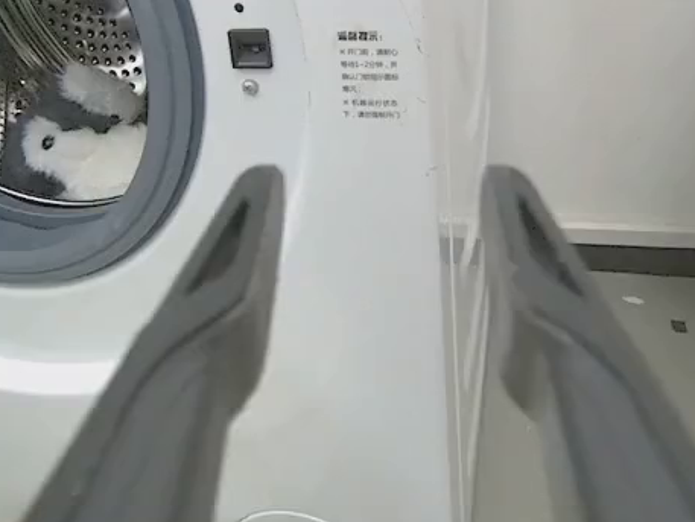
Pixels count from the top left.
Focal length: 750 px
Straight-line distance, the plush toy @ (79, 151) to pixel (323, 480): 0.327 m.
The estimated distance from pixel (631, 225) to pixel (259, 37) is 0.692 m.
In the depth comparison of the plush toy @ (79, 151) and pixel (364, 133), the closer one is pixel (364, 133).
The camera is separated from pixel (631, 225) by 0.939 m.
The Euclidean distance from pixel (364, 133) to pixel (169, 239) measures 0.161 m.
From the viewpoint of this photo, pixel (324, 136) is 0.385 m away.
